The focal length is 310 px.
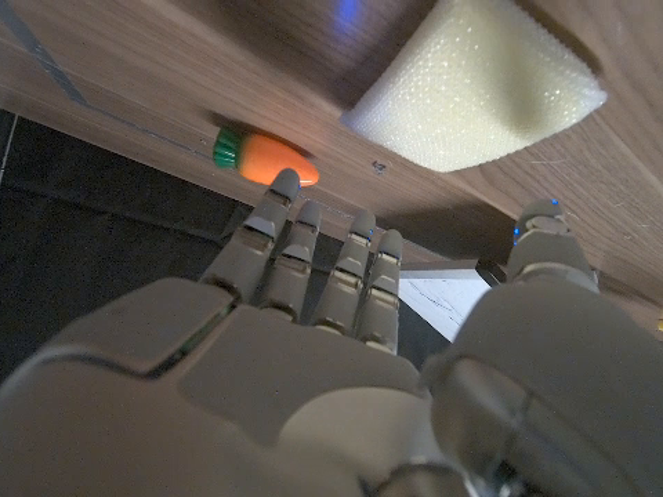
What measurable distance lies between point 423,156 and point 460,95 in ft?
0.178

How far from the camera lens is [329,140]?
24.5 centimetres

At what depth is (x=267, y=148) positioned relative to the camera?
26.6cm

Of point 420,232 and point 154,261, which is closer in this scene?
point 420,232

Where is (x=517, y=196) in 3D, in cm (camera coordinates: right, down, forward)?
(14.4, -3.7, 22.9)

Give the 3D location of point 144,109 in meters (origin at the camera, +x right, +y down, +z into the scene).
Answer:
(-0.182, -0.125, 0.318)

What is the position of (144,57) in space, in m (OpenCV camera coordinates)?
(-0.124, -0.118, 0.218)

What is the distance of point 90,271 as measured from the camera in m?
0.596

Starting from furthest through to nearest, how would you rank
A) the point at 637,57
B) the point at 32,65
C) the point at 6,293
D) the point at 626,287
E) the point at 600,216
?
the point at 6,293 → the point at 626,287 → the point at 32,65 → the point at 600,216 → the point at 637,57

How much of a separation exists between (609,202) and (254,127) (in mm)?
269

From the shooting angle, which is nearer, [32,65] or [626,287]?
[32,65]

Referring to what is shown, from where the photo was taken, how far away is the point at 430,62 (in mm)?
113

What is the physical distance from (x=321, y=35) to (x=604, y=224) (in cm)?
24.2

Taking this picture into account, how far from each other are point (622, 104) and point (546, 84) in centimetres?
4.3

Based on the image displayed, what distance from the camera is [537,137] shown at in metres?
0.130

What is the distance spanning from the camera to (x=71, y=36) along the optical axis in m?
0.226

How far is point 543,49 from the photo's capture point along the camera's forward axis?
103 millimetres

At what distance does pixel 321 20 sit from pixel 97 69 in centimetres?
22.5

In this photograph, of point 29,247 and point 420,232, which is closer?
point 420,232

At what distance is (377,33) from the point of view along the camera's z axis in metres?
0.132

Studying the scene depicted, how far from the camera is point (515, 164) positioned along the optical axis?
0.189 m

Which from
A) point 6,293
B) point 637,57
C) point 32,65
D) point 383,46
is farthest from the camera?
point 6,293

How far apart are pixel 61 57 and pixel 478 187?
0.343 metres
